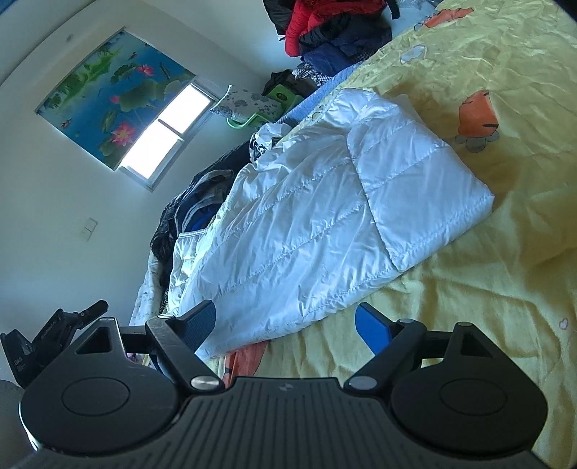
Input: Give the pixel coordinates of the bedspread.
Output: (487,325)
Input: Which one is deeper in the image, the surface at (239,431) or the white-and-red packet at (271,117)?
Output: Not in frame.
